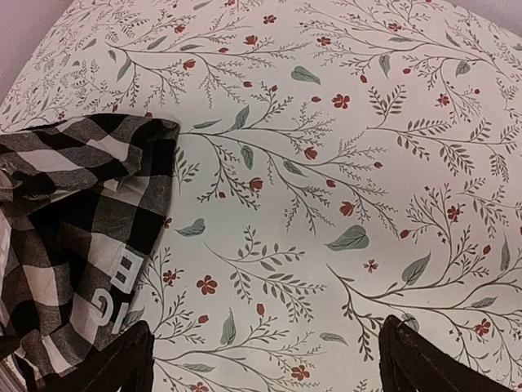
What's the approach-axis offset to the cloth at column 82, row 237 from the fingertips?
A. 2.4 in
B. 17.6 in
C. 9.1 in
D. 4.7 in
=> D.
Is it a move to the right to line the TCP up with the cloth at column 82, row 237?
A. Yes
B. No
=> B.
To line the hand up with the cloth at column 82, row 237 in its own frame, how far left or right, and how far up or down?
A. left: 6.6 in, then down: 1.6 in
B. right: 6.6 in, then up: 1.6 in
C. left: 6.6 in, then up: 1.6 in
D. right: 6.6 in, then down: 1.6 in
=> A.
